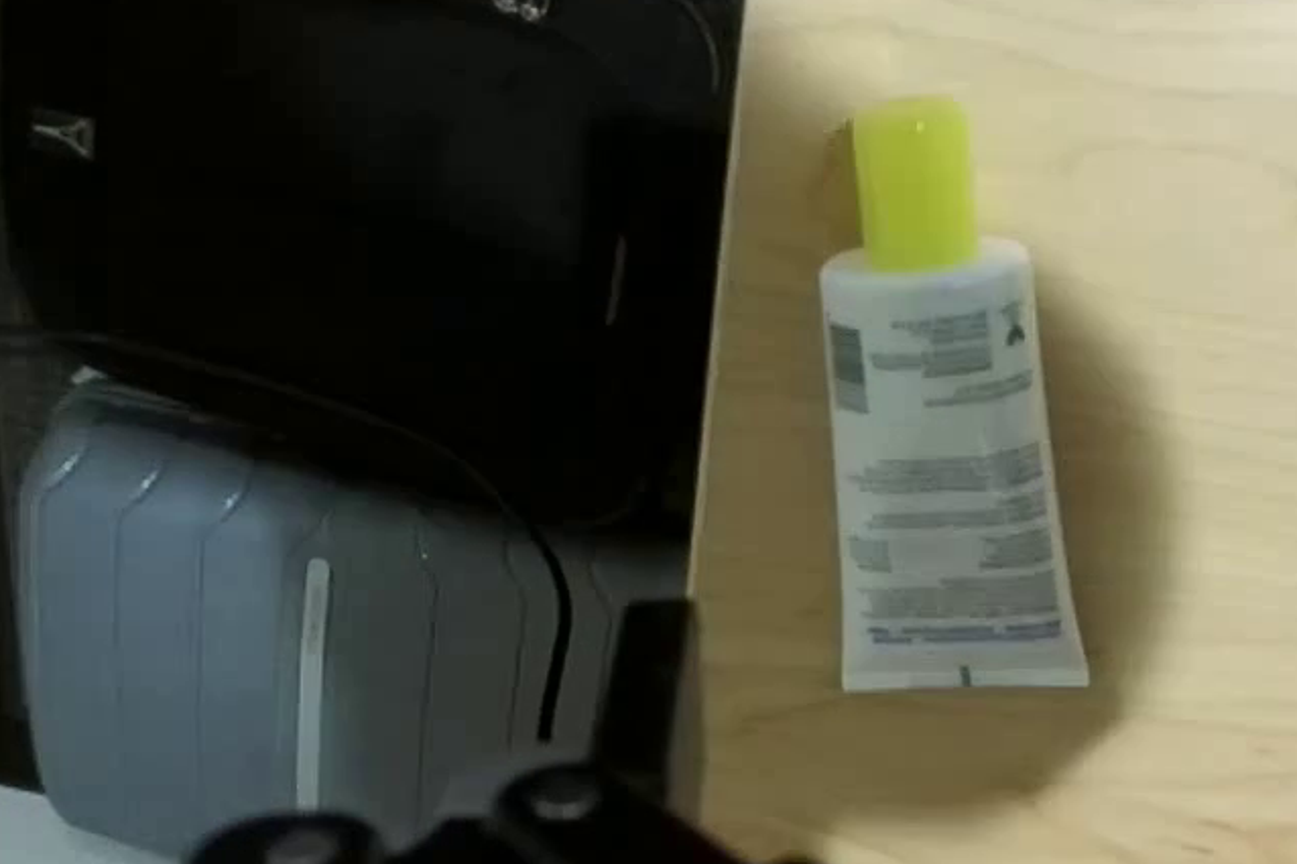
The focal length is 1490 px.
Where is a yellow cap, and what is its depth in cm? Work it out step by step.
Pixel: (909, 135)
Edge pixels: (907, 97), (923, 271)
Size in the image = √((923 − 907)² + (271 − 97)²) = 175 px
Real size ≈ 3.1 cm
Distance = focal length × real size ÷ size in the image = 1490 × 3.1 ÷ 175 = 26.4 cm
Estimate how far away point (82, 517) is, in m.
1.004
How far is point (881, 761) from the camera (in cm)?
34.1
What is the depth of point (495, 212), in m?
0.856
